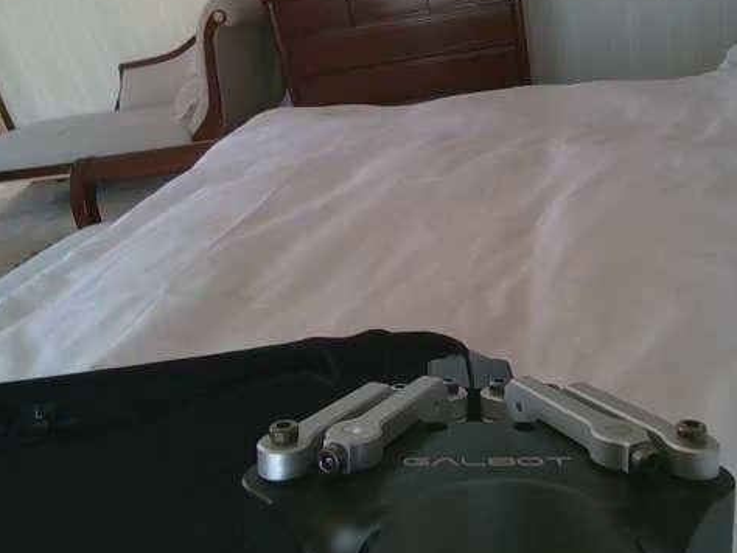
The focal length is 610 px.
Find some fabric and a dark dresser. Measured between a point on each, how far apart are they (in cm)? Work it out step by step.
Fabric: pixel (61, 140), depth: about 302.2 cm
Dark dresser: pixel (428, 27), depth: about 266.1 cm
Gap across the image: about 188.8 cm
Depth gap = 302.2 - 266.1 = 36.1 cm
Distance = sqrt(gap across the image^2 + depth gap^2) = sqrt(188.8^2 + 36.1^2) = 192.2 cm
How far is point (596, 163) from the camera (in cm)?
75.1
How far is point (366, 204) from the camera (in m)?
0.773
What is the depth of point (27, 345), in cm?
61.5
